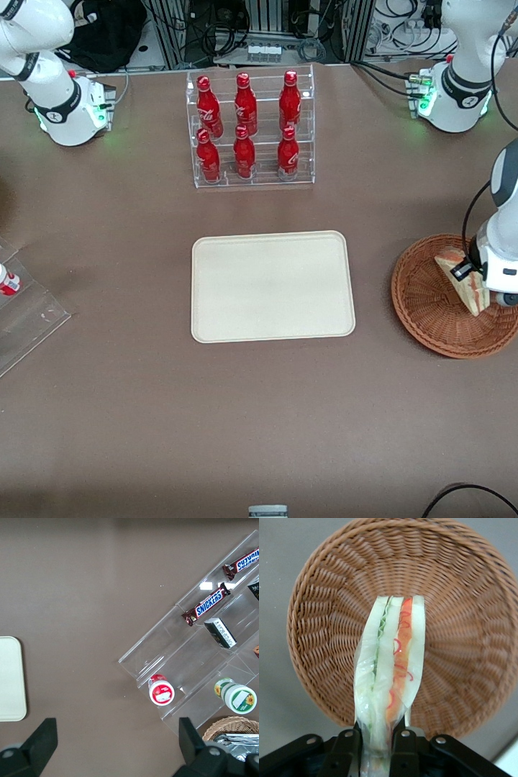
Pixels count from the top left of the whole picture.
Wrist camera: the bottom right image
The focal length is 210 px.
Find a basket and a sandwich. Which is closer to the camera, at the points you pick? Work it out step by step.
Basket: pixel (468, 626), depth ≈ 27.7 cm
Sandwich: pixel (389, 664), depth ≈ 14.4 cm
Compare the depths: 14.4 < 27.7
Closer: sandwich
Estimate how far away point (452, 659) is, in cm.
29.1
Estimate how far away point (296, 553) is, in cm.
29.8
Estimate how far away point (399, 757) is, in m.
0.091
